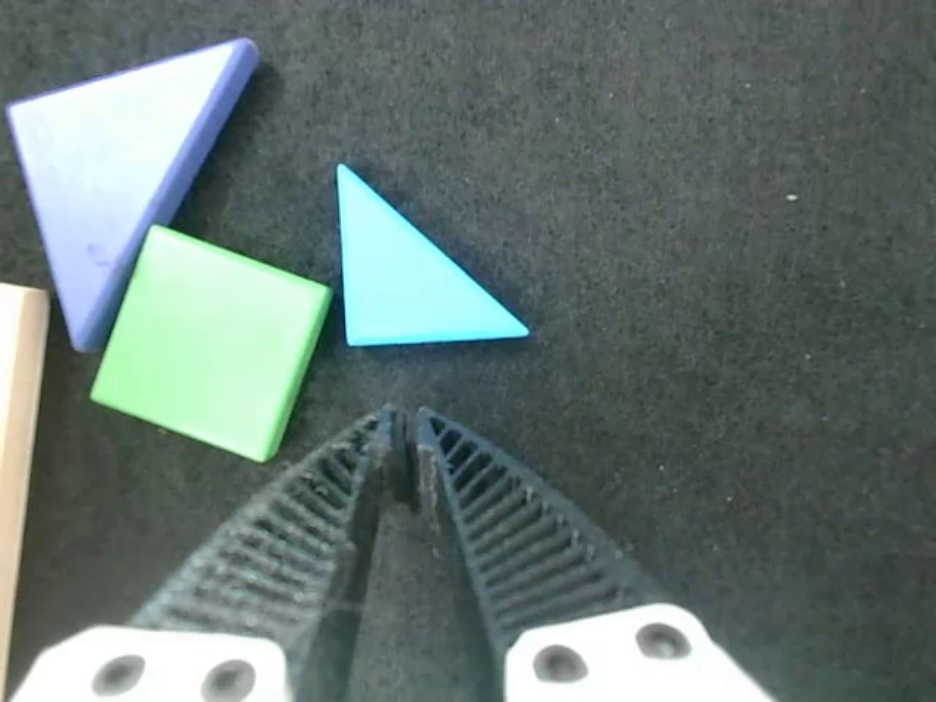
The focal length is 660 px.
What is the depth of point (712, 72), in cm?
13.6
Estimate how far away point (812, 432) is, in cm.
13.6
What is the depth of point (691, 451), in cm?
13.6
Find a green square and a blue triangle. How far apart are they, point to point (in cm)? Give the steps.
Green square: at (215, 329), depth ~ 13.1 cm
Blue triangle: at (407, 293), depth ~ 12.8 cm
Gap across the image ~ 3.8 cm
Depth gap = 13.1 - 12.8 = 0.3 cm
Distance = sqrt(gap across the image**2 + depth gap**2) = sqrt(3.8**2 + 0.3**2) = 3.8 cm
